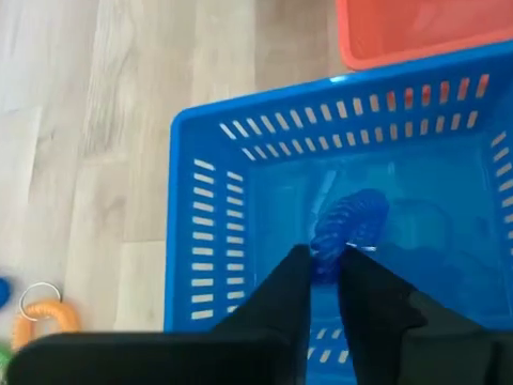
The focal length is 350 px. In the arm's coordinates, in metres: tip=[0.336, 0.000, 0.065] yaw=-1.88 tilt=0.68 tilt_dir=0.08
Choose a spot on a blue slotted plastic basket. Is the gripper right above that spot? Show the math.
Blue slotted plastic basket: at (200, 215)
Spot straight below the gripper: (349, 269)
Gap right in the picture ≈ -0.063 m
Gap up in the picture ≈ 0.023 m
Picture right, in the arm's axes = (cos(yaw), sin(yaw)) = (cos(-1.88), sin(-1.88)) = (-0.304, -0.953)
Picture up, in the arm's axes = (-sin(yaw), cos(yaw)) = (0.953, -0.304)
Move = gap right × picture right + gap up × picture up = -0.063 × (-0.304, -0.953) + 0.023 × (0.953, -0.304) = (0.041, 0.053) m
New position = tip + move = (0.336, 0.000) + (0.041, 0.053) = (0.377, 0.053) m
Distance to move = √(0.041² + 0.053²) = 0.067 m
Lined up (within 0.02 m)? 0.067 ≥ 0.02, so no
